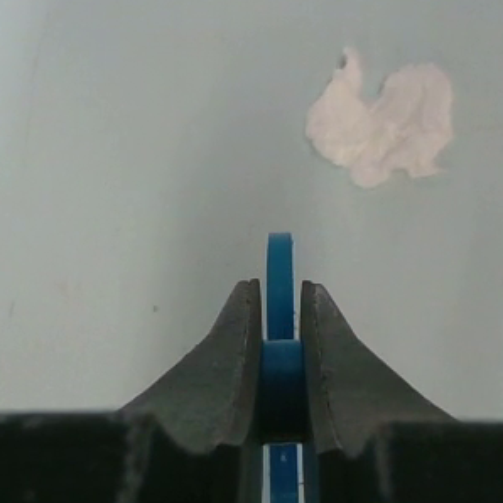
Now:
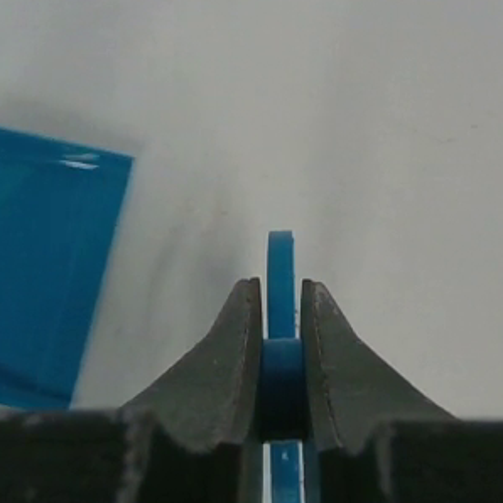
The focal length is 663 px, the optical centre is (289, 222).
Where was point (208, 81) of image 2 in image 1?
[205, 154]
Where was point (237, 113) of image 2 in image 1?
[231, 170]
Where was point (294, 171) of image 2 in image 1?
[283, 197]
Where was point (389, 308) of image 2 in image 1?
[380, 278]
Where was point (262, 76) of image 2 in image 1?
[243, 135]
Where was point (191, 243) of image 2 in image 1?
[220, 276]
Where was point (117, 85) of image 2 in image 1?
[143, 180]
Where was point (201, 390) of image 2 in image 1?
on the gripper
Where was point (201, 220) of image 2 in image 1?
[223, 256]
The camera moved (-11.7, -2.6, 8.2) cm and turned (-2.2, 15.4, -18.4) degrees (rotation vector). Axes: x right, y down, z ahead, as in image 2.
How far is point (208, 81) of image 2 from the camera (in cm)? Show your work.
Match in image 1: (205, 154)
Lens distortion: small
With the camera's turn undone = (205, 154) rotated by (2.2, -15.4, 18.4) degrees = (48, 68)
Disparity in x = 48 − 208 = -160 px
Pixels from centre = 48 − 289 = -241 px
Depth = (focal length × move right − pixels from centre × move ahead) ÷ disparity = (663 × (-11.7) − (-241) × 8.2) ÷ (-160) = (-7757.1 − (-1976.2)) ÷ (-160) = -5780.9 ÷ (-160) = 36.1 cm
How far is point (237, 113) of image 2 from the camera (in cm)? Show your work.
Match in image 1: (231, 170)
Lens distortion: small
With the camera's turn undone = (231, 170) rotated by (2.2, -15.4, 18.4) degrees = (71, 94)
Disparity in x = 71 − 237 = -166 px
Pixels from centre = 71 − 289 = -218 px
Depth = (focal length × move right − pixels from centre × move ahead) ÷ disparity = (663 × (-11.7) − (-218) × 8.2) ÷ (-166) = (-7757.1 − (-1787.6)) ÷ (-166) = -5969.5 ÷ (-166) = 36.0 cm
